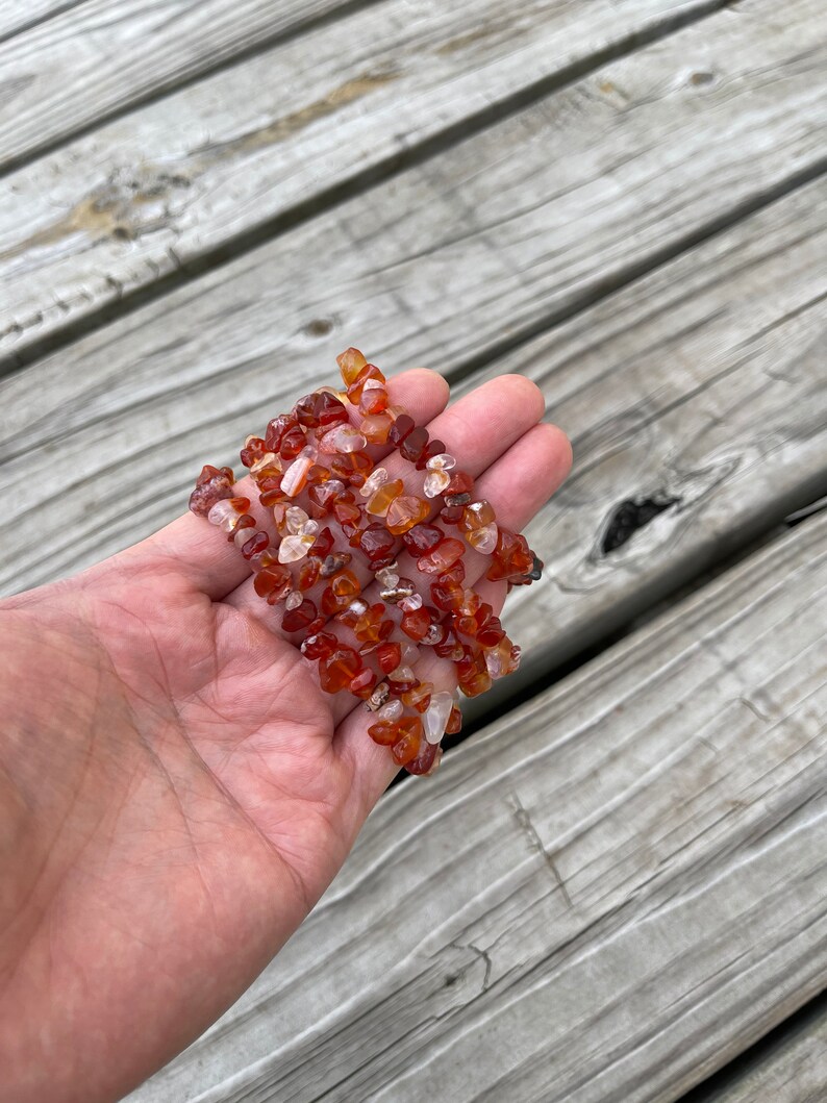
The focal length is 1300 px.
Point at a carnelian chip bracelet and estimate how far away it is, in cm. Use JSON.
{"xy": [375, 534], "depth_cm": 29.6}
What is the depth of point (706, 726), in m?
0.325
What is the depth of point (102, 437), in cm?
35.9
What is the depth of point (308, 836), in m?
0.265
